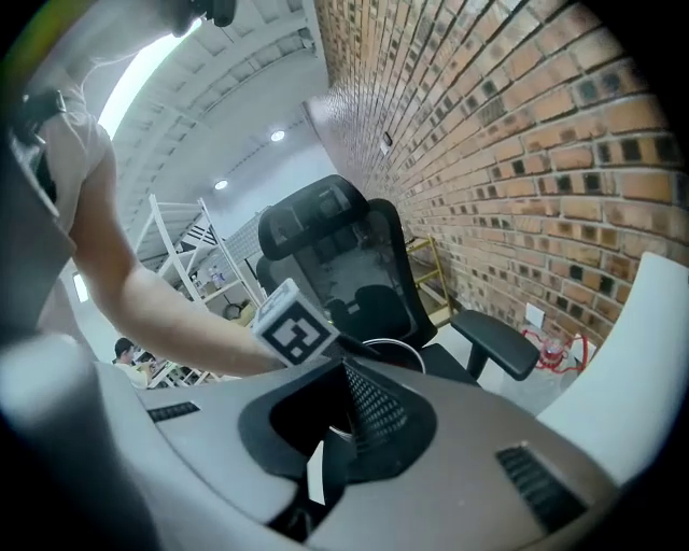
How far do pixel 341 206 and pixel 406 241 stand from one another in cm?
82.5

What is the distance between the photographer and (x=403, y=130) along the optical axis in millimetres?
712

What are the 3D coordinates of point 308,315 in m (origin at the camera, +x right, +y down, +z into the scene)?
(-0.036, 0.040, 0.157)

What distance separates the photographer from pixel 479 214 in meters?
0.551

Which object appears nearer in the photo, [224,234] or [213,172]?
[213,172]

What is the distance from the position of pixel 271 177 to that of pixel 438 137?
5.016 m

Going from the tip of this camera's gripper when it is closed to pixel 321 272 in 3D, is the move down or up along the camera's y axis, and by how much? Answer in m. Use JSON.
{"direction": "up", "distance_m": 0.061}

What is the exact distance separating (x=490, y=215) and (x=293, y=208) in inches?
28.73

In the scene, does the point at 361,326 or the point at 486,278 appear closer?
the point at 361,326

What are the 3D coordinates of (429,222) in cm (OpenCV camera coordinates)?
(61.2, -38.4, 106.6)

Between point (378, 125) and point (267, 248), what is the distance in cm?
119.0

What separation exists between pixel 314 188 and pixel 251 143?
5162 mm

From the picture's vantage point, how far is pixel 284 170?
13.551 ft

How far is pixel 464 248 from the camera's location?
778 millimetres

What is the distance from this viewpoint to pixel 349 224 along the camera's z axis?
474mm

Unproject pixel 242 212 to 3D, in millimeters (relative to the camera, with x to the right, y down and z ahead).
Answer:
(-3170, -1966, 4427)

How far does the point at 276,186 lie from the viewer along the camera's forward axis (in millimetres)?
4255

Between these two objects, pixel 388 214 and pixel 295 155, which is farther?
pixel 295 155

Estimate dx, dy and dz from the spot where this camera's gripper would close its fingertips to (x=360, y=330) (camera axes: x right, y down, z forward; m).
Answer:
(0.062, 0.140, 0.439)

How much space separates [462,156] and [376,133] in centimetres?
88.0

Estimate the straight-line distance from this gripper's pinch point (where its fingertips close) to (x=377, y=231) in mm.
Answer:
427

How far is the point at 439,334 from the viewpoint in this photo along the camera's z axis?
1.056 meters

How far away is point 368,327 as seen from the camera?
0.541 m

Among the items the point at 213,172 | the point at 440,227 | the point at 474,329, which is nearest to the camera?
the point at 474,329

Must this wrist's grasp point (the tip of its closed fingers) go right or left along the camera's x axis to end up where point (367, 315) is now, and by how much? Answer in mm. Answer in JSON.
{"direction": "right", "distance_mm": 86}

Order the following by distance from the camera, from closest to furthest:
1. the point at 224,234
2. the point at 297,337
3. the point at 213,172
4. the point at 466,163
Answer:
the point at 297,337, the point at 466,163, the point at 213,172, the point at 224,234

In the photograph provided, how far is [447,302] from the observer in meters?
1.007
